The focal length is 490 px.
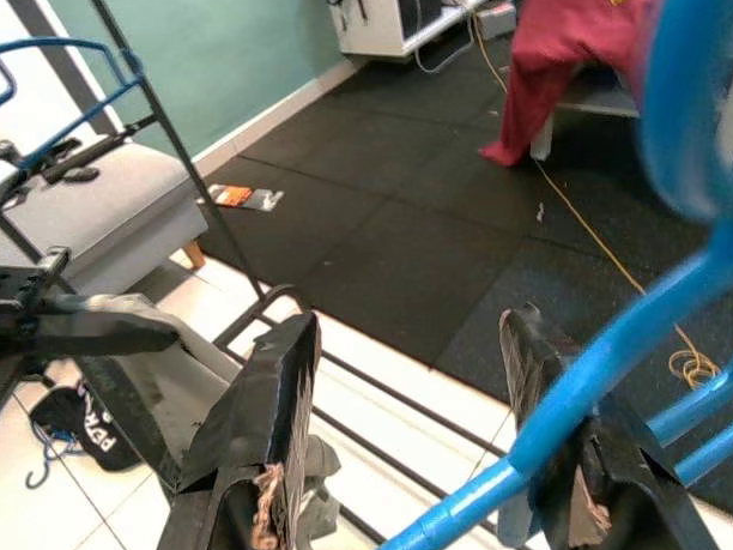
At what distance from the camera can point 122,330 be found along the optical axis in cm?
27.4

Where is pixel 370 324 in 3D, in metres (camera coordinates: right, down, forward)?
(0.009, 0.114, 1.127)

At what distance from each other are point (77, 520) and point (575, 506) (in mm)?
1168

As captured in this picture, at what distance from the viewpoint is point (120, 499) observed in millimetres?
970

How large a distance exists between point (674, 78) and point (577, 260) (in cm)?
114.4

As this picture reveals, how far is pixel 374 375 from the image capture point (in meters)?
1.03

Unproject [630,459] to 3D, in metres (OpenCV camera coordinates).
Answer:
(0.034, 0.024, 0.064)

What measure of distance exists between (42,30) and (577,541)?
168.8 cm

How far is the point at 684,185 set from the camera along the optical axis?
70 mm

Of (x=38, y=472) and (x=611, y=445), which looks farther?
(x=38, y=472)

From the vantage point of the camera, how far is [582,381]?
0.233ft

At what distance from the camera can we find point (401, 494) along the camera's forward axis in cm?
85.1

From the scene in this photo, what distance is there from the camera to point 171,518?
0.214 feet

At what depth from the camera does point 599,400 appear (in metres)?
0.07

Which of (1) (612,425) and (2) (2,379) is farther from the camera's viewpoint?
(2) (2,379)

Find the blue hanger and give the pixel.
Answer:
[650, 313]

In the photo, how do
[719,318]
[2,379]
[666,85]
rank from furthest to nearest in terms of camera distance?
[719,318]
[2,379]
[666,85]

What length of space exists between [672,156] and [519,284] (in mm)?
1084
